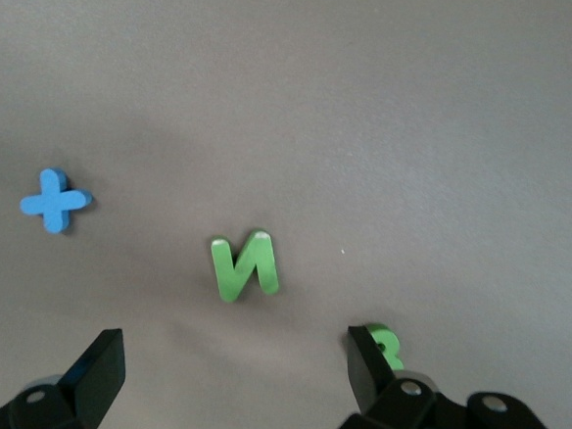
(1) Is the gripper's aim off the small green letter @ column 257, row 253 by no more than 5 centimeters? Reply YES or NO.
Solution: YES.
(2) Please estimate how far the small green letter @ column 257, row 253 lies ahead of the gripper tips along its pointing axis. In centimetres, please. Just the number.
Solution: 2.8
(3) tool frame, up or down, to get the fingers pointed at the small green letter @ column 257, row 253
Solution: up
